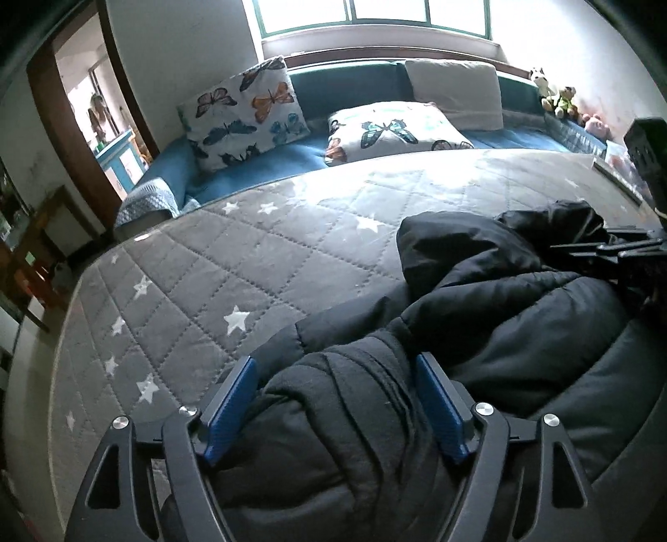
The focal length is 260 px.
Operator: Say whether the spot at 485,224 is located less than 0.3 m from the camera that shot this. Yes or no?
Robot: yes
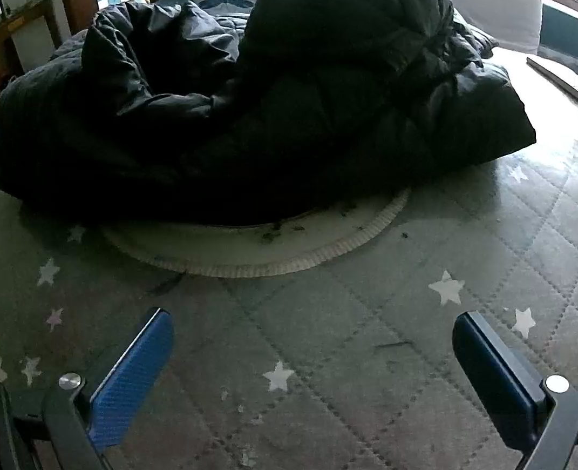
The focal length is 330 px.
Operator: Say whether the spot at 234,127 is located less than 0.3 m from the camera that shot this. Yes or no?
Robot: yes
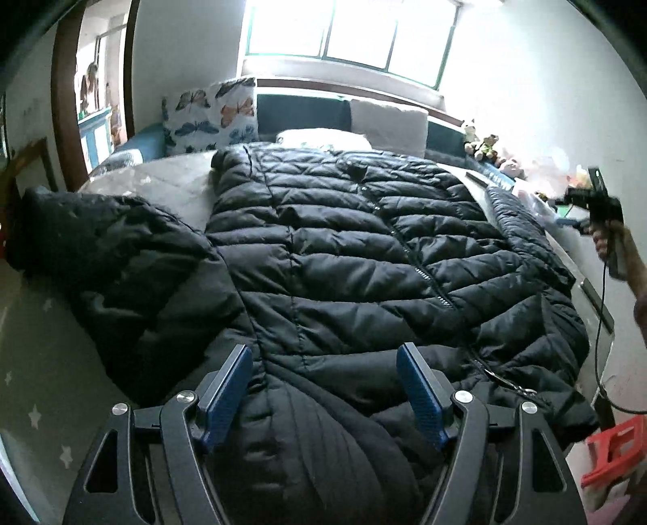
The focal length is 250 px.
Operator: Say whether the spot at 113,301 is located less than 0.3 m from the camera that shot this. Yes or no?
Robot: yes
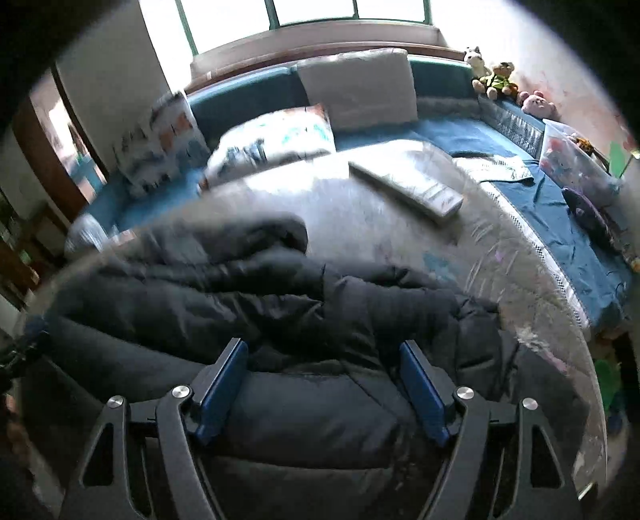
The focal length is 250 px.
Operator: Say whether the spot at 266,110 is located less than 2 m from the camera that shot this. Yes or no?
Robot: yes
